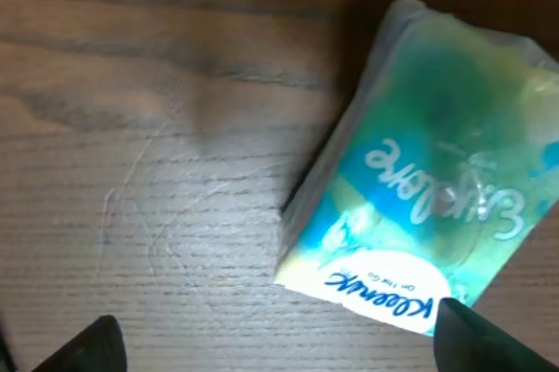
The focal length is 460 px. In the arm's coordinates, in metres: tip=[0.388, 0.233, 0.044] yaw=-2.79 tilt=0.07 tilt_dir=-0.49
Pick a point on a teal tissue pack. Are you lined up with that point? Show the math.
Teal tissue pack: pixel (475, 125)
Where the gripper would land: (272, 279)
Gap right in the image ≈ 0.042 m
Gap up in the image ≈ 0.042 m
Image right, in the arm's axes = (cos(yaw), sin(yaw)) = (cos(-2.79), sin(-2.79)) = (-0.939, -0.344)
Image up, in the arm's axes = (-sin(yaw), cos(yaw)) = (0.344, -0.939)
Move = gap right * image right + gap up * image up = 0.042 * (-0.939, -0.344) + 0.042 * (0.344, -0.939) = (-0.025, -0.054) m
Goal = tip + move = (0.388, 0.233) + (-0.025, -0.054) = (0.363, 0.179) m
Length of the move = sqrt((-0.025)^2 + (-0.054)^2) = 0.060 m
Lined up (within 0.02 m)? 0.060 >= 0.02, so no
